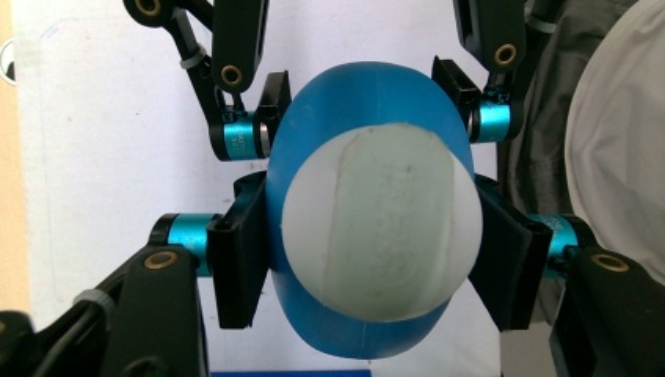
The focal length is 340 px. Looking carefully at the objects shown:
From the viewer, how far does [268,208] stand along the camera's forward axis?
0.091 meters

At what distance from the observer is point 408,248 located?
6.6 cm

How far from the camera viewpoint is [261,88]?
0.358 meters

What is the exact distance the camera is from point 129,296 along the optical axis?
60mm

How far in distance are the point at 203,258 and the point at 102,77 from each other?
0.372 metres

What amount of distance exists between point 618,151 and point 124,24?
521mm

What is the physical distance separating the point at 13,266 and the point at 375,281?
18.95 inches

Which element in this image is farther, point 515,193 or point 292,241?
point 515,193

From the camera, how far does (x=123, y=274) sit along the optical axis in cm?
7.2

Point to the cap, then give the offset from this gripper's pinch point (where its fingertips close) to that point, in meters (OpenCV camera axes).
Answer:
[380, 228], offset (-0.001, 0.000, -0.049)

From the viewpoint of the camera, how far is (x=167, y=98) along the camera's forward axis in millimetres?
357

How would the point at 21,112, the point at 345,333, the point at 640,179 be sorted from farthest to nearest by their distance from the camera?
the point at 21,112
the point at 640,179
the point at 345,333

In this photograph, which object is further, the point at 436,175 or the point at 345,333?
the point at 345,333

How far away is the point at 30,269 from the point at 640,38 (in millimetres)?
668

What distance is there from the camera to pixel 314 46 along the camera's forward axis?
14.11 inches

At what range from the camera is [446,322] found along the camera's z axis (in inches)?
14.51

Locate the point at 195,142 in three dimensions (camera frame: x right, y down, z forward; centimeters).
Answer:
(-14.5, -4.9, 35.9)

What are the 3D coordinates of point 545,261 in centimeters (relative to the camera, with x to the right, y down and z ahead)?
(4.7, 1.6, 7.5)
